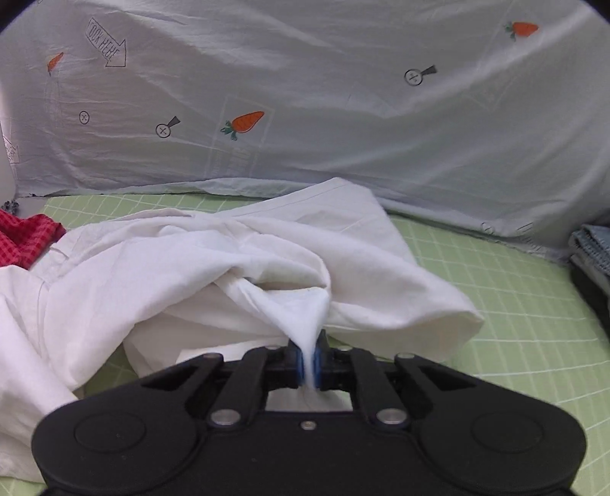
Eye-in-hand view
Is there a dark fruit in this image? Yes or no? no
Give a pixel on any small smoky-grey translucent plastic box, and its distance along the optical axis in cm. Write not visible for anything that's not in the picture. not visible
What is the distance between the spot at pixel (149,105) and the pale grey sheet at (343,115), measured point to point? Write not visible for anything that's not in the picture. 31.1 centimeters
